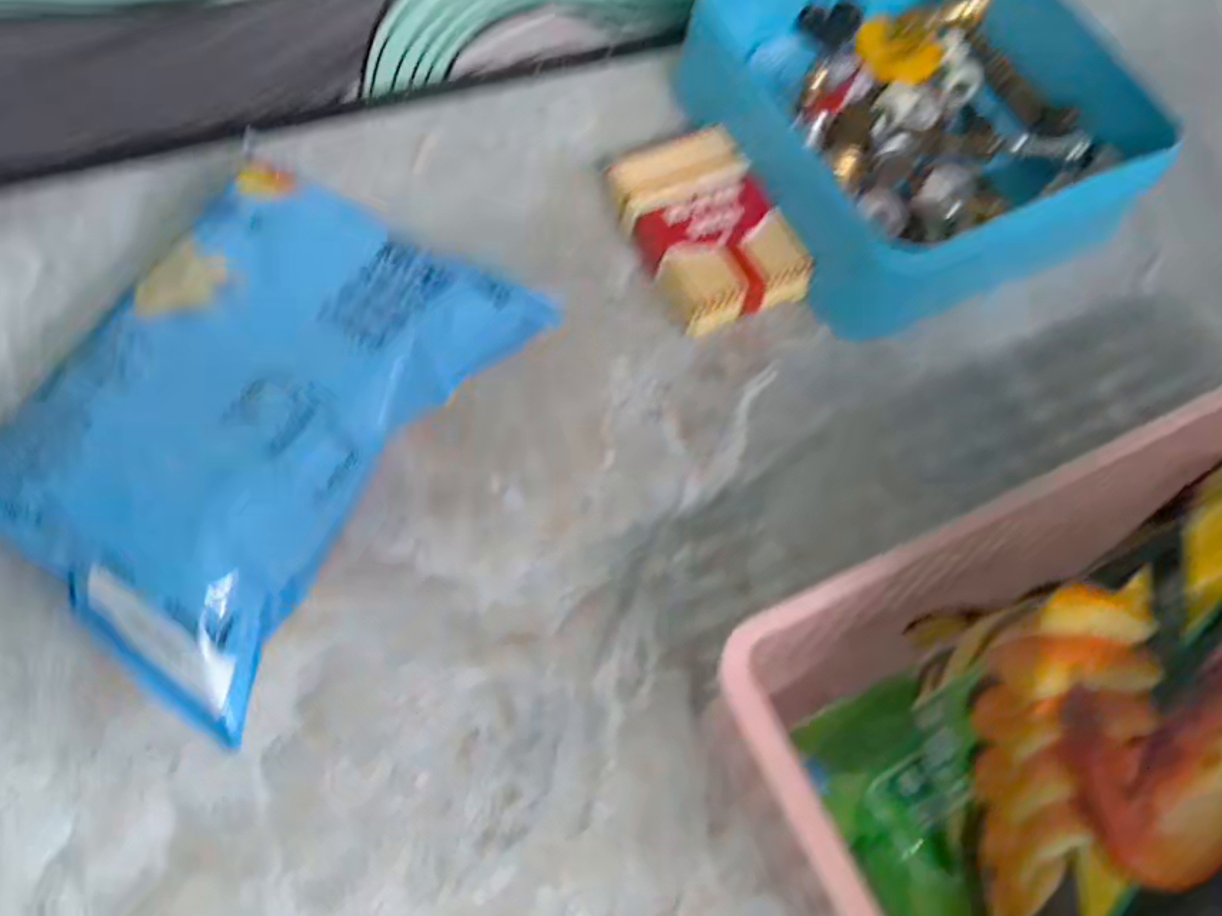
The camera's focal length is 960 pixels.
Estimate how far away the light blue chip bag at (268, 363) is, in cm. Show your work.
Real span ≈ 18.0 cm
Endpoints: (79, 615), (377, 221)
Span in the image = √((377 − 79)² + (615 − 221)²) = 494 px
Distance from the camera = focal length × real span / span in the image = 960 × 18.0 / 494 = 35.0 cm
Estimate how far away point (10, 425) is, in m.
0.363
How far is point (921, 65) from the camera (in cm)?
54.3
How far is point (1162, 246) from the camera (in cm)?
51.4
